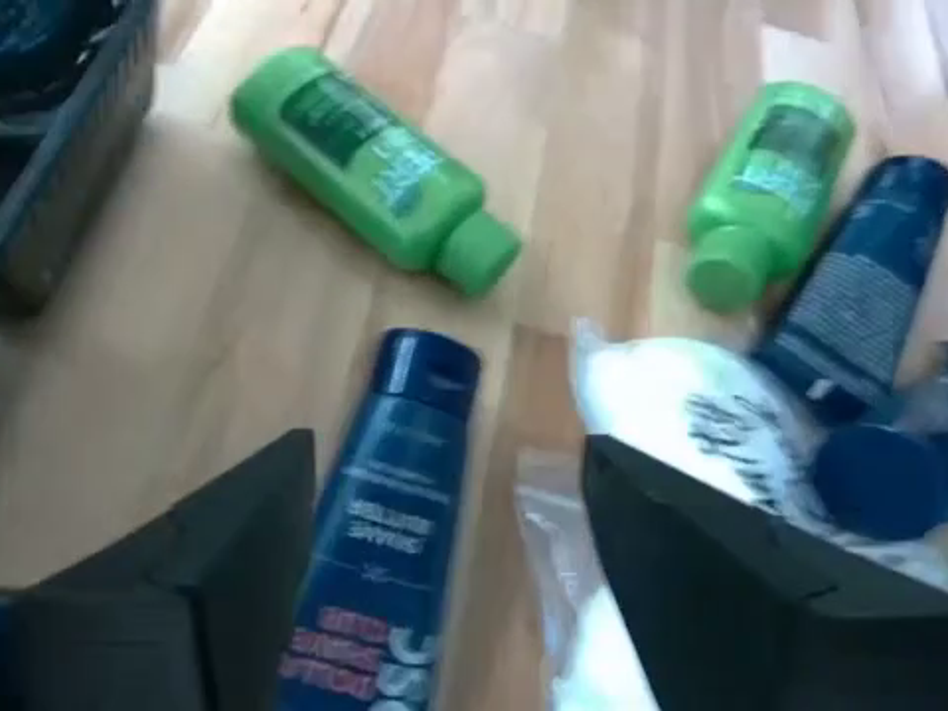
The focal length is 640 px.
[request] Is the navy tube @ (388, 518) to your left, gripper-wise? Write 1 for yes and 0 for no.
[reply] 1
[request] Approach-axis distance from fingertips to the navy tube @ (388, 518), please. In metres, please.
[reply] About 0.029 m
